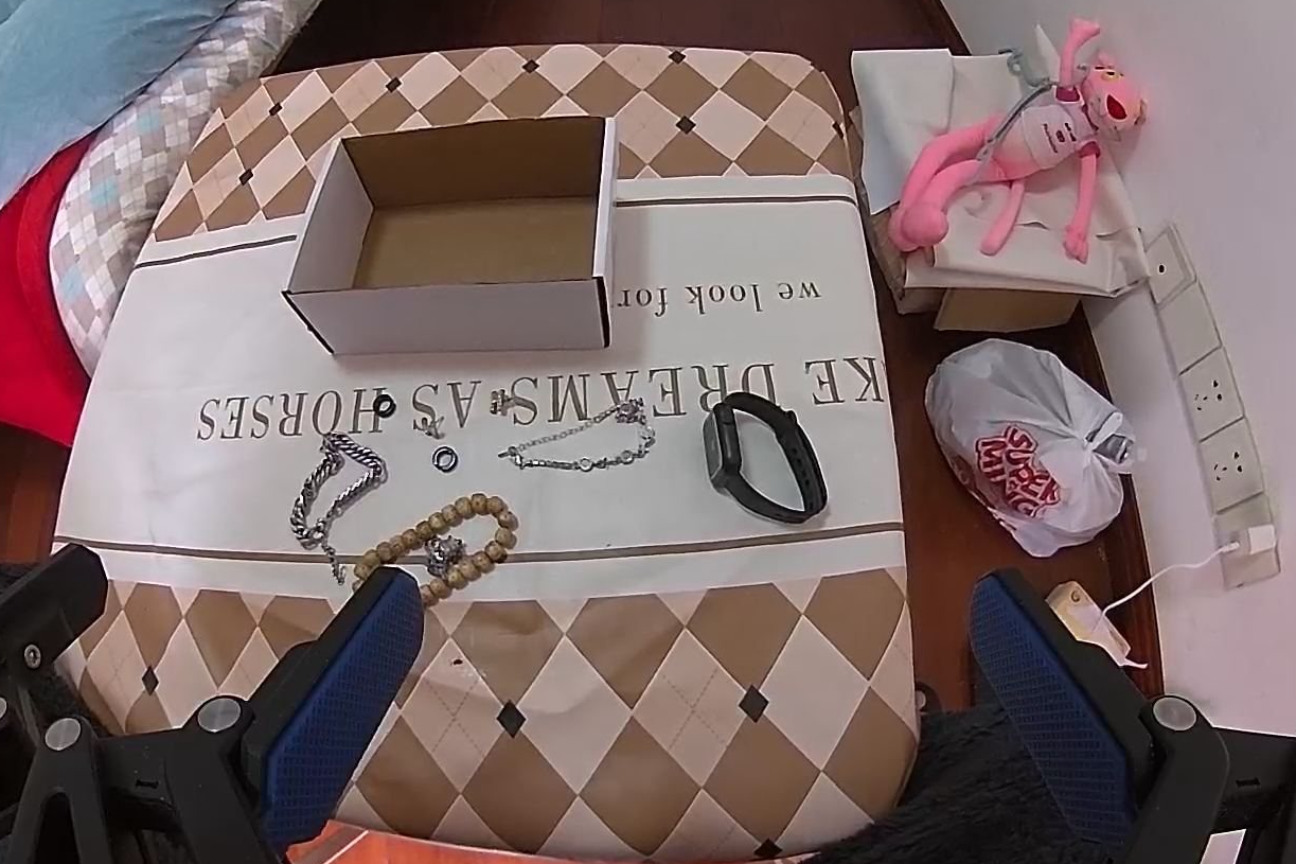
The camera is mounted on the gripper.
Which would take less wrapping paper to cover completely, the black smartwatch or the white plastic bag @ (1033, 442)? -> The black smartwatch.
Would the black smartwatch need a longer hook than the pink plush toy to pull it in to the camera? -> No.
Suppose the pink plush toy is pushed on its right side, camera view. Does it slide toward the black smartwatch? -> Yes.
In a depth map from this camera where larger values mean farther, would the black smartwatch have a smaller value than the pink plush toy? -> Yes.
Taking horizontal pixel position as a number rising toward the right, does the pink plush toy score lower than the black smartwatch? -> No.
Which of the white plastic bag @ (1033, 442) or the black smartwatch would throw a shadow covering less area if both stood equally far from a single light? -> The black smartwatch.
